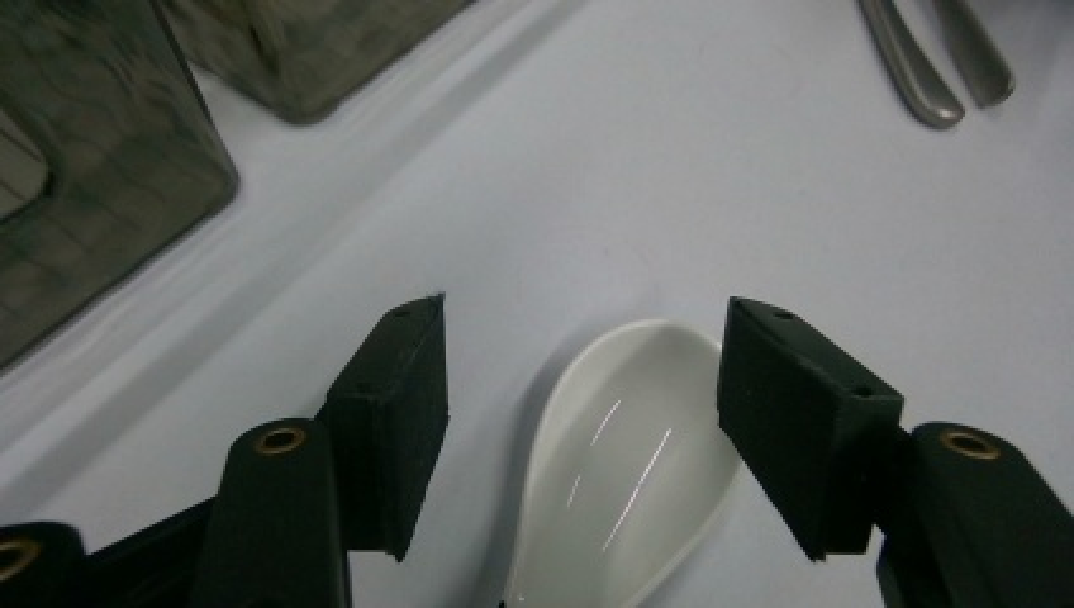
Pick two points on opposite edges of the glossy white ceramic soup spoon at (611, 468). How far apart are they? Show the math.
True span ~ 4.0 cm
Endpoints: (533, 453), (727, 491)
Span in the image = sqrt((727 - 533)**2 + (491 - 453)**2) = 198 px
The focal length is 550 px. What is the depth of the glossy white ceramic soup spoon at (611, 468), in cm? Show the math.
Depth = focal length * true span / span in the image = 550 * 4.0 / 198 = 11.1 cm
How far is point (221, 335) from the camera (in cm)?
13.2
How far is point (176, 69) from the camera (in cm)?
11.8
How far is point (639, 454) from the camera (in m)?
0.11
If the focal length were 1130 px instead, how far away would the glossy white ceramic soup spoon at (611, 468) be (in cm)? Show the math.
Depth = focal length * true span / span in the image = 1130 * 4.0 / 198 = 22.8 cm
